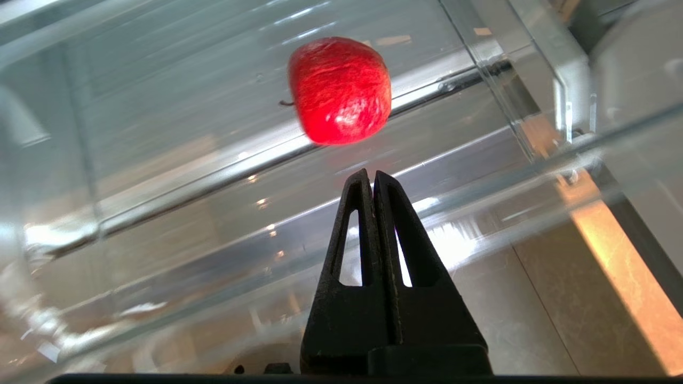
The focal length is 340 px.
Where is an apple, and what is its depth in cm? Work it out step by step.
Location: (341, 90)
Edges: (340, 37), (340, 144)
Apparent size = 144 − 37 = 107 px
Actual size ≈ 7.5 cm
Depth = focal length × actual size ÷ apparent size = 340 × 7.5 ÷ 107 = 23.8 cm
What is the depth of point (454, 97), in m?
0.349
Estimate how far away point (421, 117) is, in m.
0.350
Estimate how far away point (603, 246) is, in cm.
100.1
